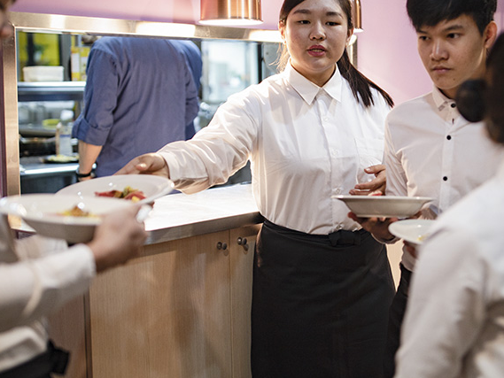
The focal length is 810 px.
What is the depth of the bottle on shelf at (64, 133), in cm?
250.6
